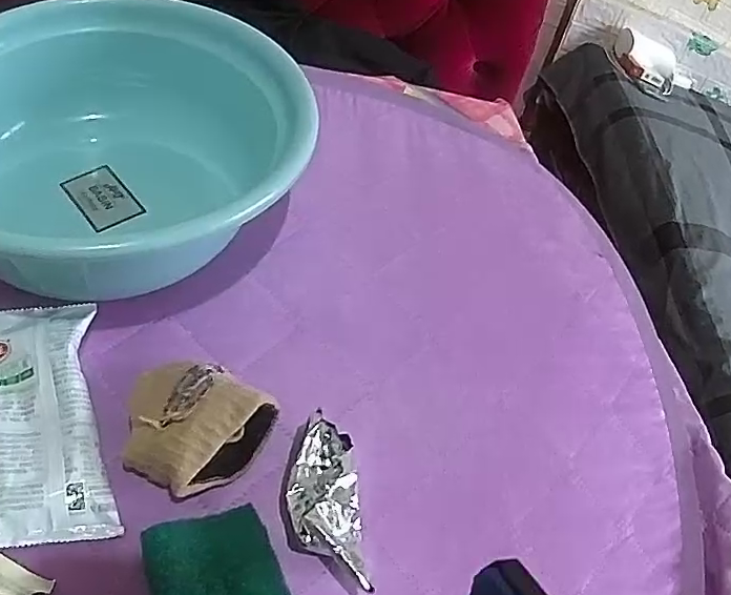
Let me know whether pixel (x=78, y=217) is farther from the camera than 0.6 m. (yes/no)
no
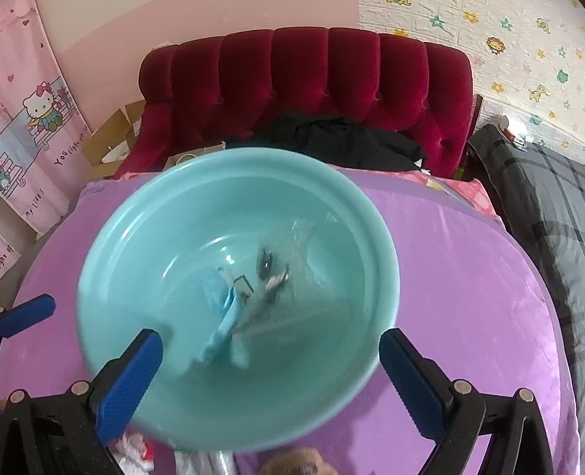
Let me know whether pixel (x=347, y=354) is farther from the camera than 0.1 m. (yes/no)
yes
